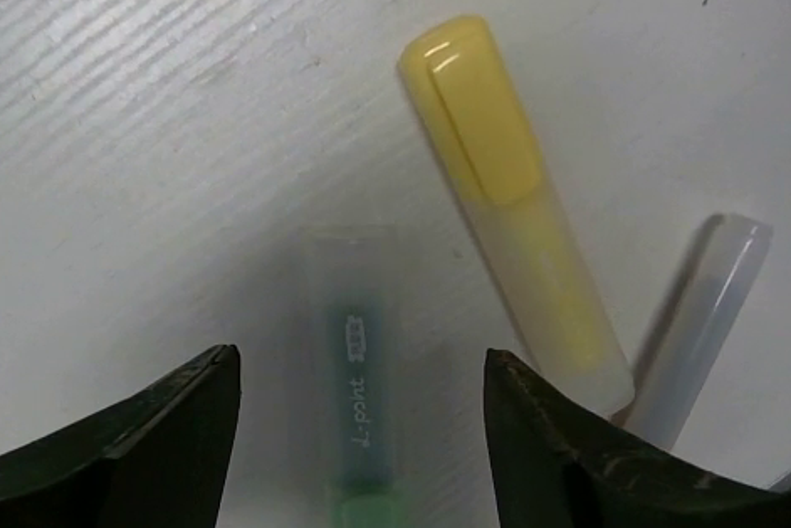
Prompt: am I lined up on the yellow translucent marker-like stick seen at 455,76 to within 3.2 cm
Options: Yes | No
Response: No

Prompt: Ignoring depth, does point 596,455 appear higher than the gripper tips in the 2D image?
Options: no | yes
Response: no

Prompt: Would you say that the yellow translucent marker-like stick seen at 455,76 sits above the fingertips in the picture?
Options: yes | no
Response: yes

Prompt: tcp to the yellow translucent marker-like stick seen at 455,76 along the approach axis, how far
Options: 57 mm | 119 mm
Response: 57 mm

